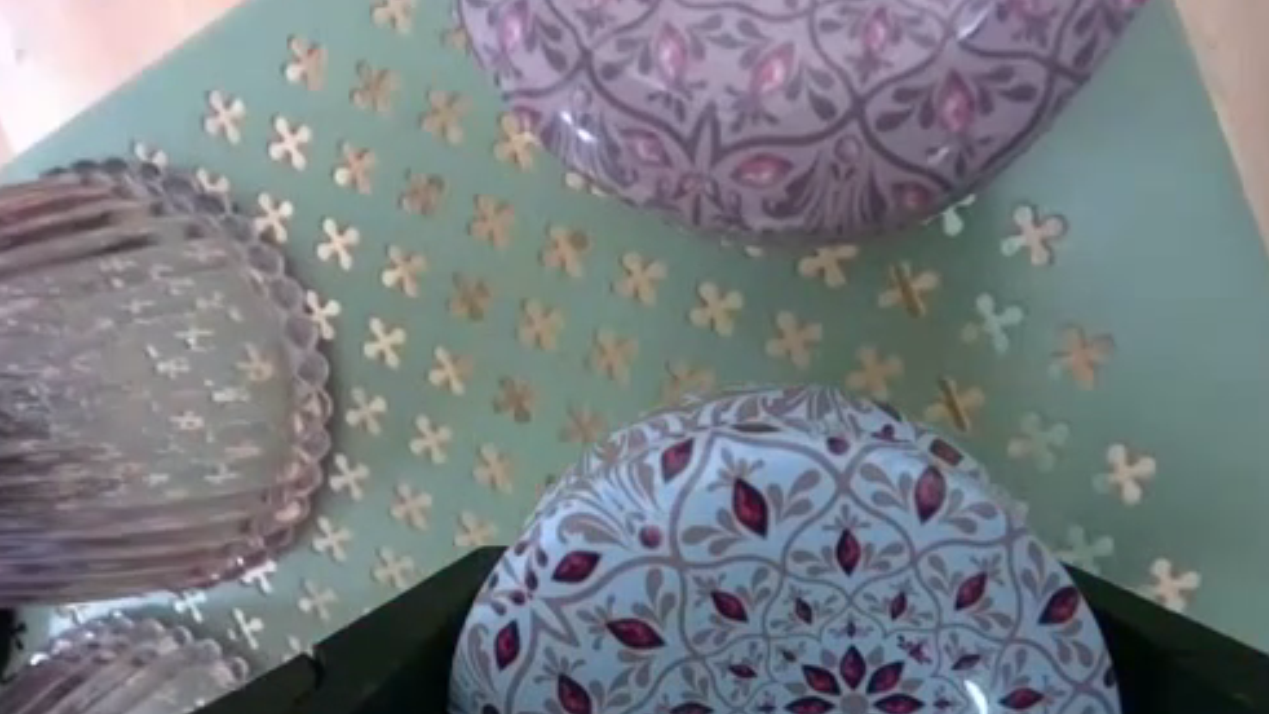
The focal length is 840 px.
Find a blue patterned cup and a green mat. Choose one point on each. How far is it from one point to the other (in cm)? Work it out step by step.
Blue patterned cup: pixel (789, 663), depth ≈ 7.4 cm
Green mat: pixel (1221, 433), depth ≈ 8.8 cm
Gap in the image plane ≈ 5.2 cm
Depth gap = 8.8 - 7.4 = 1.4 cm
Total distance = √(gap in the image plane² + depth gap²) = √(5.2² + 1.4²) = 5.4 cm
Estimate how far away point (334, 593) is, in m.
0.114
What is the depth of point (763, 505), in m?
0.071
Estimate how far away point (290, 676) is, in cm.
7.0
